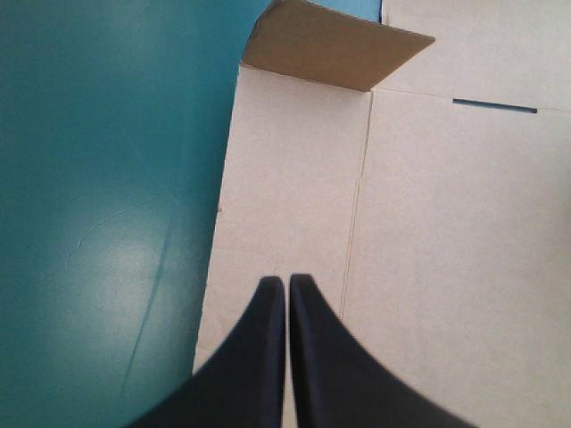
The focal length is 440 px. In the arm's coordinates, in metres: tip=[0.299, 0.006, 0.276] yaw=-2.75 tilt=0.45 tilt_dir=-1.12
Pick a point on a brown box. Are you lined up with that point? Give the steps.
Brown box: at (446, 224)
Going straight down, the gripper lands at: (293, 261)
Gap right in the image ≈ 0.109 m
Gap up in the image ≈ 0.023 m
Image right, in the arm's axes = (cos(yaw), sin(yaw)) = (cos(-2.75), sin(-2.75)) = (-0.924, -0.382)
Image up, in the arm's axes = (-sin(yaw), cos(yaw)) = (0.382, -0.924)
Move = gap right * image right + gap up * image up = 0.109 * (-0.924, -0.382) + 0.023 * (0.382, -0.924) = (-0.092, -0.063) m
Goal = tip + move = (0.299, 0.006) + (-0.092, -0.063) = (0.207, -0.057) m
Distance to move = sqrt((-0.092)^2 + (-0.063)^2) = 0.112 m
Lined up (within 0.02 m)? 0.112 >= 0.02, so no
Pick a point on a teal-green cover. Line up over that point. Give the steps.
Teal-green cover: at (108, 178)
Going straight down, the gripper lands at: (293, 261)
Gap right in the image ≈ -0.138 m
Gap up in the image ≈ 0.064 m
Image right, in the arm's axes = (cos(yaw), sin(yaw)) = (cos(-2.75), sin(-2.75)) = (-0.924, -0.382)
Image up, in the arm's axes = (-sin(yaw), cos(yaw)) = (0.382, -0.924)
Move = gap right * image right + gap up * image up = -0.138 * (-0.924, -0.382) + 0.064 * (0.382, -0.924) = (0.152, -0.006) m
Goal = tip + move = (0.299, 0.006) + (0.152, -0.006) = (0.451, 0.000) m
Distance to move = sqrt(0.152^2 + (-0.006)^2) = 0.152 m
Lined up before the move (within 0.02 m)? 0.152 >= 0.02, so no
